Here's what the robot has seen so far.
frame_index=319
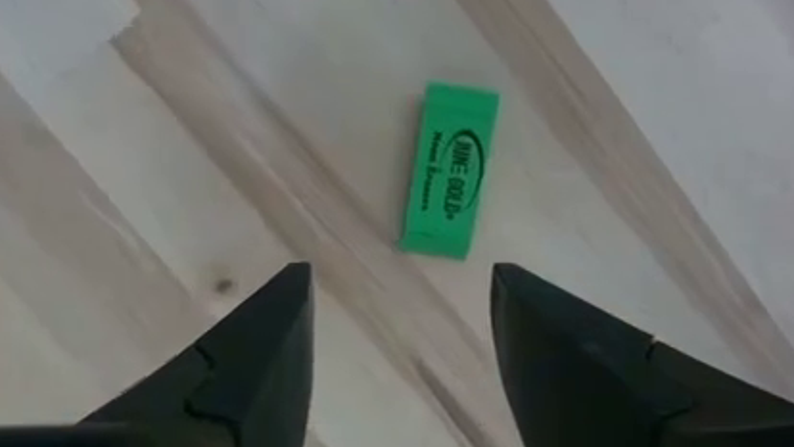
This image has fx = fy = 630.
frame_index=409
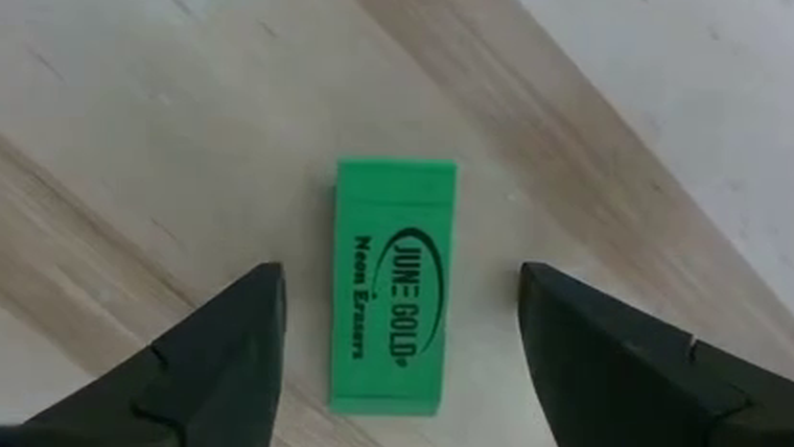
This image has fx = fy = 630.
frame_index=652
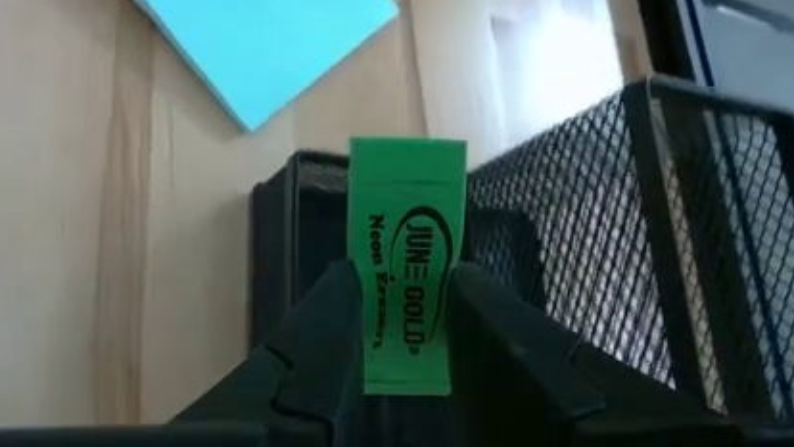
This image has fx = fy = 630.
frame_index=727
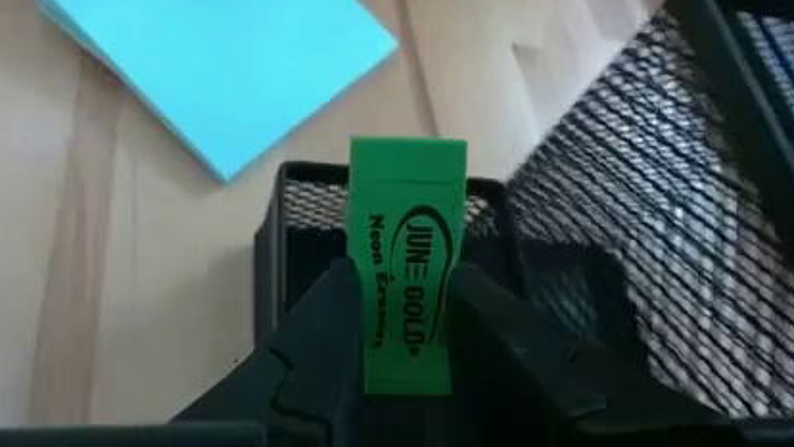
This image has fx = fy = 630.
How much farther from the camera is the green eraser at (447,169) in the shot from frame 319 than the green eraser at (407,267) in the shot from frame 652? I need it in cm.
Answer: 7 cm
